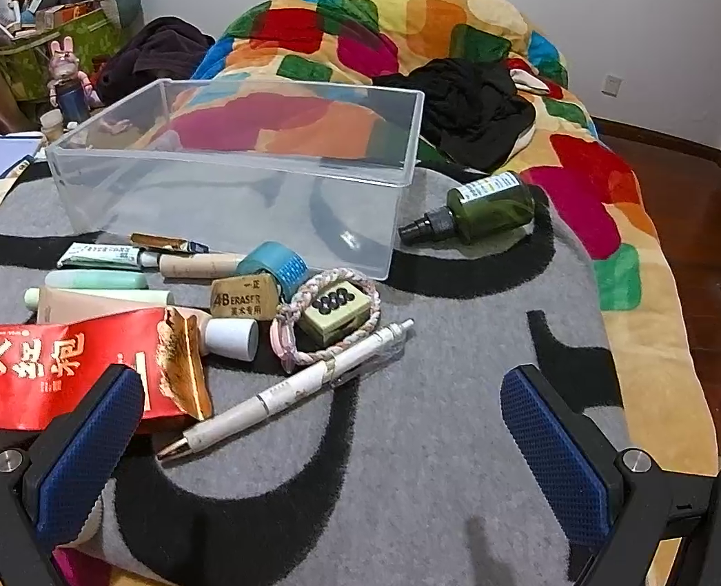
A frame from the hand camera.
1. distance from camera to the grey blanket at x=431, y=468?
The grey blanket at x=431, y=468 sits about 179 millimeters away.
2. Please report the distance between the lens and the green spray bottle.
About 272 millimeters.
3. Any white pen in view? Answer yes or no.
Yes.
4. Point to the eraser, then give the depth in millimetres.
x=246, y=302, 216 millimeters
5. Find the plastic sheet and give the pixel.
I can't see the plastic sheet here.
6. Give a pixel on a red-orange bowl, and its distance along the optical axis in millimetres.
No red-orange bowl in view, so I can't say.
